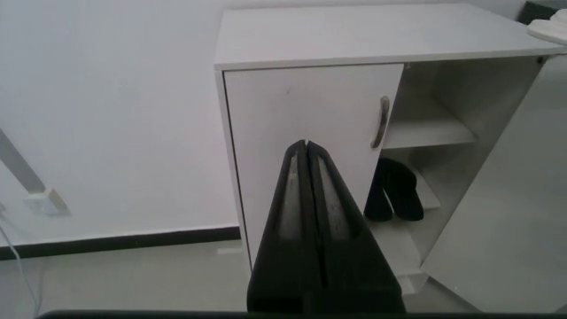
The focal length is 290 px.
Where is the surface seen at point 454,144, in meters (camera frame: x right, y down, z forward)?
(0.369, -0.041, 0.616)

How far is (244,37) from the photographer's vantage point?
390mm

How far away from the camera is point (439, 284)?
87.6 centimetres

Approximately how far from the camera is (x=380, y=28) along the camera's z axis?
1.350ft

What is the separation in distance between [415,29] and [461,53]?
3.44 inches

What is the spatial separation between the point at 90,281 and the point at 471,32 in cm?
111.3

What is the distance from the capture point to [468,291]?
2.248ft

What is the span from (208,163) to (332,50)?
19.67 inches

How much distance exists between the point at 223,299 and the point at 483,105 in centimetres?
80.1

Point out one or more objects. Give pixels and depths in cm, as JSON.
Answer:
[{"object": "open door", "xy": [509, 231], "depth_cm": 54.0}]

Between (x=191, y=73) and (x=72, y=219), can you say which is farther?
(x=72, y=219)

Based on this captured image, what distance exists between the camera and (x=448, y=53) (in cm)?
35.3

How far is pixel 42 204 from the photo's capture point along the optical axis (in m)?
0.760

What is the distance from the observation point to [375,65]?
0.350 m

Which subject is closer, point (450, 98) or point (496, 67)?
point (496, 67)

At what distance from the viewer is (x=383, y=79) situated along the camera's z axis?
0.364 metres

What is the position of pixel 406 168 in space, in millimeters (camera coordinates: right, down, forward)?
(309, 12, 722)

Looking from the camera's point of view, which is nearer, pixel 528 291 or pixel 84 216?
pixel 528 291
